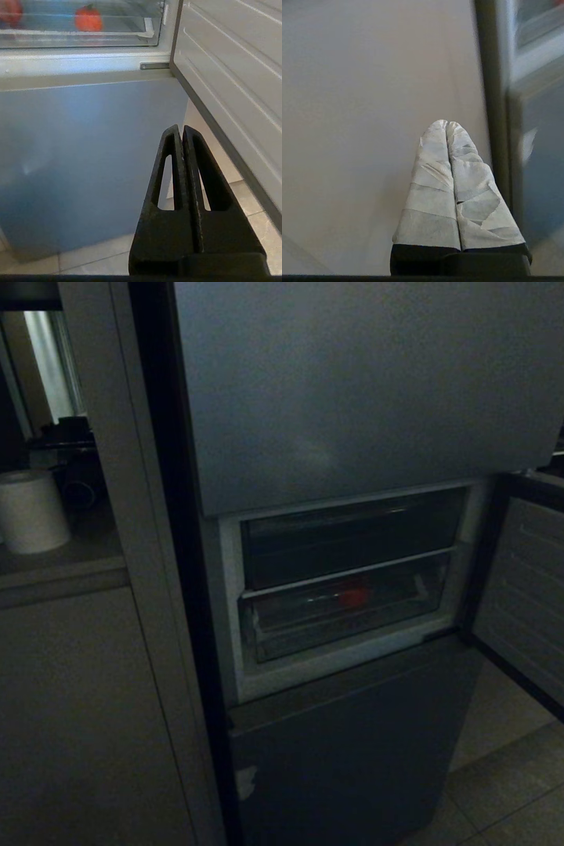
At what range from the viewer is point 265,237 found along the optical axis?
3.646 ft

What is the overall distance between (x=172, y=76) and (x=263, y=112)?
0.336m

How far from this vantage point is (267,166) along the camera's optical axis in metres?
0.354

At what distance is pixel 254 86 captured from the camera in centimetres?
36.8

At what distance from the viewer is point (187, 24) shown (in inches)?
21.63

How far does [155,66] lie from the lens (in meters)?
0.659

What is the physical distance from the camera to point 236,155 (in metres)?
0.414

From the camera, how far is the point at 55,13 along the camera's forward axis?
539 millimetres

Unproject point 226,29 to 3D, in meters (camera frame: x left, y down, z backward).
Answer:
(-0.148, -0.193, -0.421)

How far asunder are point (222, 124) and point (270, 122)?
4.50 inches

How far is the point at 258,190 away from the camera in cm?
37.3

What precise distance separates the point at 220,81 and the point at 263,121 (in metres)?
0.126

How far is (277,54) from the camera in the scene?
0.322 metres

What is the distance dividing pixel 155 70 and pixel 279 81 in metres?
0.385

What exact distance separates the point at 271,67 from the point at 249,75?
0.140ft

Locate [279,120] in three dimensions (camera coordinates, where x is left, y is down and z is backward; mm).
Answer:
(-191, -29, -328)

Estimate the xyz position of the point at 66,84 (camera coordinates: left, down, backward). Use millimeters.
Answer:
(161, -124, -568)

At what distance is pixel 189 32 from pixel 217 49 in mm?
119

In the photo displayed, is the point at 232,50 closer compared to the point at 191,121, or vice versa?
the point at 232,50

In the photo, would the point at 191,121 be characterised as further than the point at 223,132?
Yes
